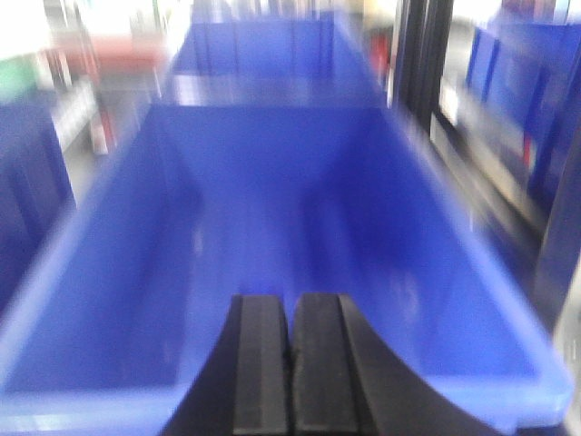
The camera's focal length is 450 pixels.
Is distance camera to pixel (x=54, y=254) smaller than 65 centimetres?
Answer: Yes
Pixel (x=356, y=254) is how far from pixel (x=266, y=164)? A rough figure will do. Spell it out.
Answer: Nineteen centimetres
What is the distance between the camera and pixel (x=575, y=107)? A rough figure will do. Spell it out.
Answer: Sixty-two centimetres
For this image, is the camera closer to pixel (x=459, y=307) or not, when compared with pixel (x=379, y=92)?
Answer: Yes
